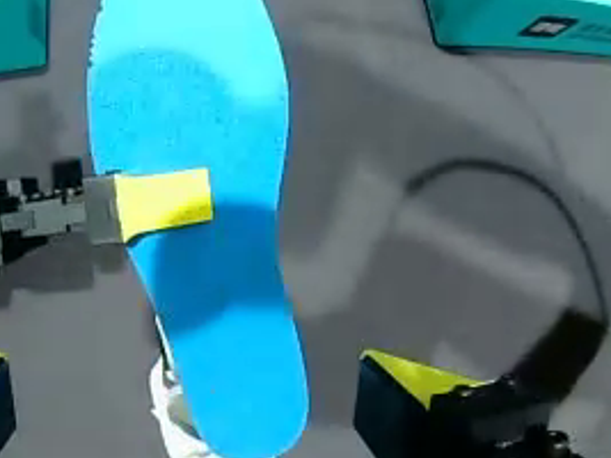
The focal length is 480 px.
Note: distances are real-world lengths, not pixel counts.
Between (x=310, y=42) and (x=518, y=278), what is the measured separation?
1.081 feet

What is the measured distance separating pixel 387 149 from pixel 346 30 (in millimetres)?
125

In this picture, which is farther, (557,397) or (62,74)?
(557,397)

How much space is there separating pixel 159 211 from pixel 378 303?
0.317 m

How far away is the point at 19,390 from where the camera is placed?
0.397 metres

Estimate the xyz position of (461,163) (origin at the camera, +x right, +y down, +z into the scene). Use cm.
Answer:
(16.2, -6.3, 48.0)

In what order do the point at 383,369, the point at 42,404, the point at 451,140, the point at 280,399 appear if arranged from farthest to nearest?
the point at 451,140 → the point at 42,404 → the point at 280,399 → the point at 383,369

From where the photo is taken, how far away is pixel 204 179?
19.4cm

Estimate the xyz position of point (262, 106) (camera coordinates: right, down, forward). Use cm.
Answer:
(-1.8, -5.2, 20.3)

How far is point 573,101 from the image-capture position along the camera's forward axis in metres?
0.512

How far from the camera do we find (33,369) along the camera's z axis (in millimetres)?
400

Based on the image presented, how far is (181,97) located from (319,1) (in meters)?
0.318

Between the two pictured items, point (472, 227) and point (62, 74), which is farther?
point (472, 227)

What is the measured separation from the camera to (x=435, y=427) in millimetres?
82

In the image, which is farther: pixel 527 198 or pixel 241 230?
pixel 527 198

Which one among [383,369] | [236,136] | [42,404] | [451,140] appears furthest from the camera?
[451,140]

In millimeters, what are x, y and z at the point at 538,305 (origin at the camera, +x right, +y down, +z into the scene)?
(269, 88, 502)

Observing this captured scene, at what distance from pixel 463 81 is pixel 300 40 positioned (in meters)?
0.179

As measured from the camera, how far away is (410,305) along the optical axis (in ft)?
1.541

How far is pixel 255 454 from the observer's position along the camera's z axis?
0.237 m

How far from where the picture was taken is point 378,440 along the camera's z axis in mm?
106

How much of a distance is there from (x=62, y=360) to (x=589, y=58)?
0.693 metres

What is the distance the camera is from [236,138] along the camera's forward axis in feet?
0.663
